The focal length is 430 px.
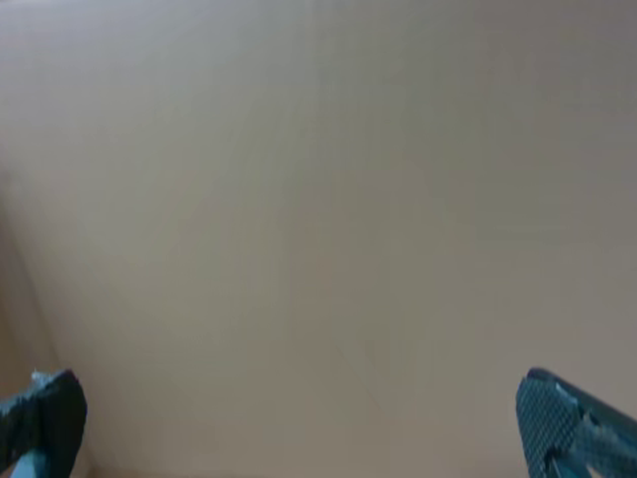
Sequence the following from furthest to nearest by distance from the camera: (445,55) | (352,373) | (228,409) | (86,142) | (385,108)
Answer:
(228,409) > (352,373) > (86,142) > (385,108) > (445,55)

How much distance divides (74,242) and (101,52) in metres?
0.265

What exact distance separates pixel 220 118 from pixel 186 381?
1.344ft

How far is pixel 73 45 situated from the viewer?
1.617 feet

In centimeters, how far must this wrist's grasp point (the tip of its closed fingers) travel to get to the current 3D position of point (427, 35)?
41.3

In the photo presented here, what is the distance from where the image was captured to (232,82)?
475 mm

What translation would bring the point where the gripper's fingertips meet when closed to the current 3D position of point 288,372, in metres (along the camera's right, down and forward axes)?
(-0.039, 0.158, 0.522)

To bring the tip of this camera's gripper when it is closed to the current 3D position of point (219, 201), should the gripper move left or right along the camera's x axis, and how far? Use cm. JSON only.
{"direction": "left", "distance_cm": 12.0}

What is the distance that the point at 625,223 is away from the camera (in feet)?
1.479

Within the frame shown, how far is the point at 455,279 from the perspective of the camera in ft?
1.683

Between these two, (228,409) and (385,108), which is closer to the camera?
(385,108)

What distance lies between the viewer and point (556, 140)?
43.3 cm

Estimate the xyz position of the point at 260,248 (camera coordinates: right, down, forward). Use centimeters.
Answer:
(-7.4, 1.3, 54.9)

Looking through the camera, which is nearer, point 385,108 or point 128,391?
point 385,108

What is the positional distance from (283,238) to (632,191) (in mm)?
375

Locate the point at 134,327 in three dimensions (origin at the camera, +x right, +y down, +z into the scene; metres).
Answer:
(-0.277, 0.133, 0.640)

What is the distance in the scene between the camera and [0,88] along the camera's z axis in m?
0.531

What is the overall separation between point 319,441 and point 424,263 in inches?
13.41

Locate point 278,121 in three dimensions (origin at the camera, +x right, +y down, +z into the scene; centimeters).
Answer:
(-4.6, -13.1, 48.2)

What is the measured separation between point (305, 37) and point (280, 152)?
12.3cm

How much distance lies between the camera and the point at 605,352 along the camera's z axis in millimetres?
513

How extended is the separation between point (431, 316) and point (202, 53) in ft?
1.341

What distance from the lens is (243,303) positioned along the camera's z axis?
1.923ft

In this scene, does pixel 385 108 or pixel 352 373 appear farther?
pixel 352 373

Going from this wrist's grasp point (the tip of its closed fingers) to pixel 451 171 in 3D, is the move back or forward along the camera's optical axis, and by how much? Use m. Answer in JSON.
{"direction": "forward", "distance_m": 0.370}

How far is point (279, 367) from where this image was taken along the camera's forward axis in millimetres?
617

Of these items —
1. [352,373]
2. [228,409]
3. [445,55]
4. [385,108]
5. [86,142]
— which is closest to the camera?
[445,55]
